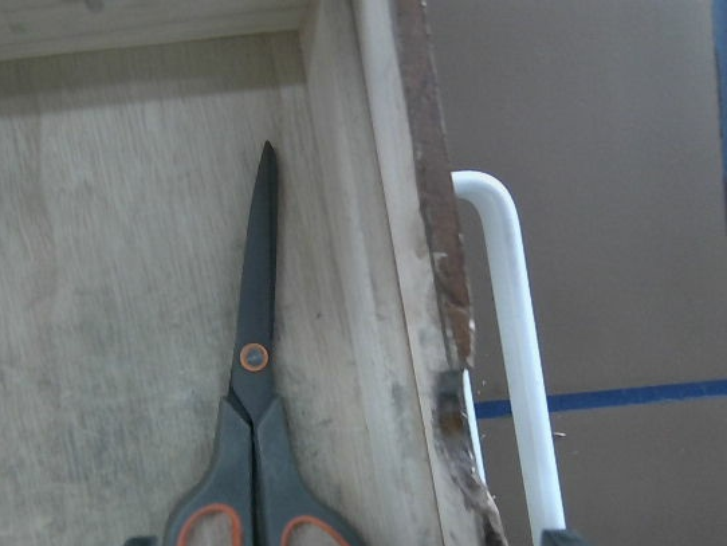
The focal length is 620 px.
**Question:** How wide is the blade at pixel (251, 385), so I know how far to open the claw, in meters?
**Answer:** 0.012

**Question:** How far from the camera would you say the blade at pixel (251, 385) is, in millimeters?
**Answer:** 228

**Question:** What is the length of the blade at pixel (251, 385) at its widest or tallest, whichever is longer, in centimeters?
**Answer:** 9.1

